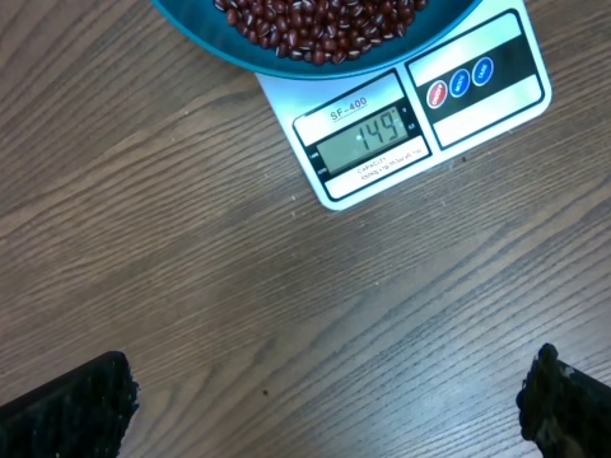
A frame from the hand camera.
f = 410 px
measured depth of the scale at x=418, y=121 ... 0.242 m
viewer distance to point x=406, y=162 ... 0.250 m
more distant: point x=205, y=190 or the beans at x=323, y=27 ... point x=205, y=190
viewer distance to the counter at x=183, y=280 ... 0.295 m
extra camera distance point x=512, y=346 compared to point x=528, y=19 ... 0.055 m
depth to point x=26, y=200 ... 0.297 m
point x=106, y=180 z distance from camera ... 0.288 m
